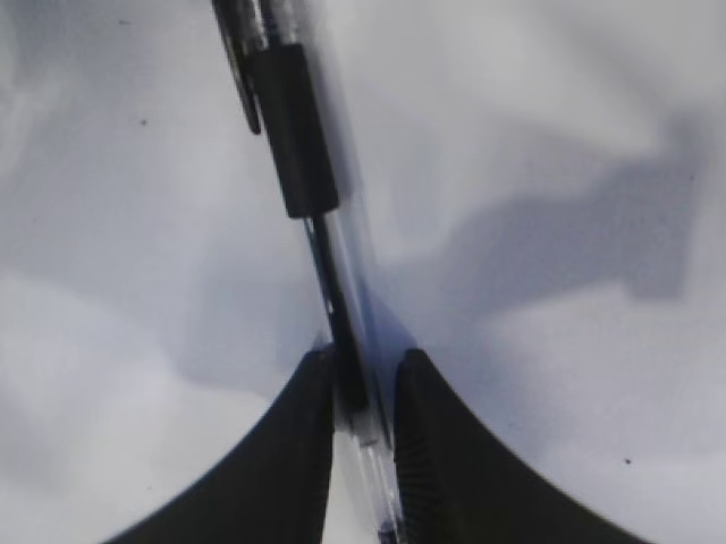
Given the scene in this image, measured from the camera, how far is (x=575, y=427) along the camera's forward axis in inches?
4.84

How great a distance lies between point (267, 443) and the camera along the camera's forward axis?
81 millimetres

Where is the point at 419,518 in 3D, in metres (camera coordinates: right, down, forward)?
(0.009, 0.043, 0.089)

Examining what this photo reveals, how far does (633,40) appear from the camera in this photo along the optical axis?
0.328ft

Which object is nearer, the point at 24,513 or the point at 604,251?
the point at 604,251

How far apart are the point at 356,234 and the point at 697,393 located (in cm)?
8.0

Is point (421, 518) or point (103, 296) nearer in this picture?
point (421, 518)

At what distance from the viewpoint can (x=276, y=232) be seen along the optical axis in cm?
11.4

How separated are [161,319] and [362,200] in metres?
0.051

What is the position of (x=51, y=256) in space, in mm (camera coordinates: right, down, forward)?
(-66, 1, 118)

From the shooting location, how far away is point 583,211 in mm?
109

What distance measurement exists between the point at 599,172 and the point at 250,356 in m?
0.081

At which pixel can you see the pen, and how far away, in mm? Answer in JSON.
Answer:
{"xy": [296, 147], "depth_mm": 102}

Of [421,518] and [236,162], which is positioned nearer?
[421,518]

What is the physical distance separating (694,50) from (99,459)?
0.152 m

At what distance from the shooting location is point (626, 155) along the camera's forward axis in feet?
0.347

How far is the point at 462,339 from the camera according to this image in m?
0.118

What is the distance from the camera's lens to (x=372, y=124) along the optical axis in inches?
4.19
